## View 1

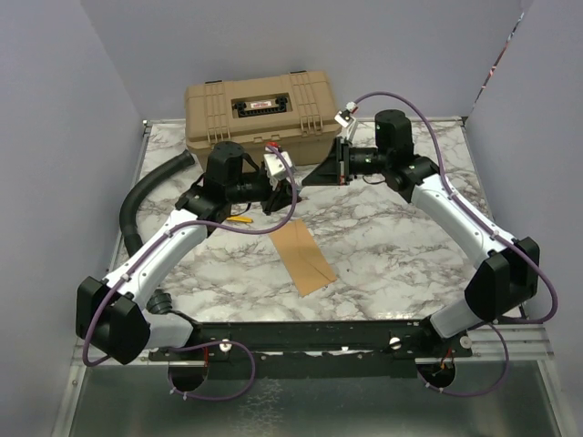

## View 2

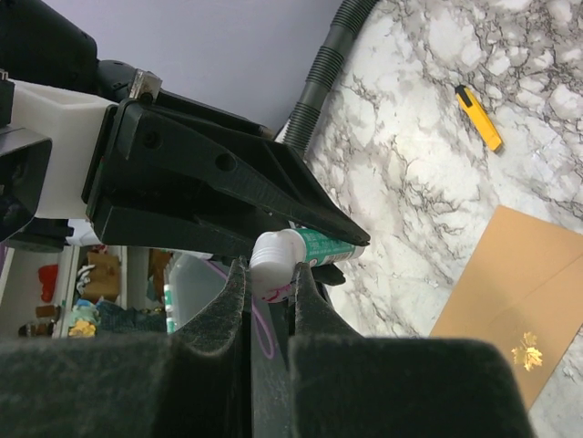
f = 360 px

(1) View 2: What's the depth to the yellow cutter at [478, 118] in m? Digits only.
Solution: 0.396
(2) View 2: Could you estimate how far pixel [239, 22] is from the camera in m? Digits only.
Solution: 0.608
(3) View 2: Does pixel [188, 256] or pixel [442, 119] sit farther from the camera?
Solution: pixel [188, 256]
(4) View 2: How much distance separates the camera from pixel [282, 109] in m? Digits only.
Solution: 0.760
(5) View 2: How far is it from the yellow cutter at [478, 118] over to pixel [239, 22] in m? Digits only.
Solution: 0.432
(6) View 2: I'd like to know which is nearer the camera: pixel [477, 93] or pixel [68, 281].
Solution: pixel [477, 93]
